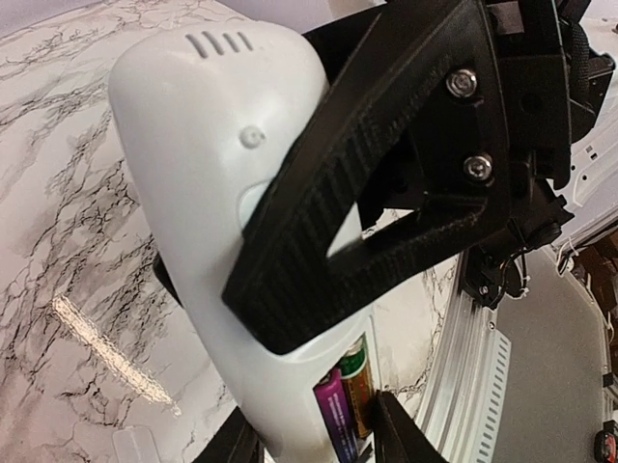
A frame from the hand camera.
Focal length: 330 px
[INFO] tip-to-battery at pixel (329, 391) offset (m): 0.002 right, 0.025 up, 0.014 back
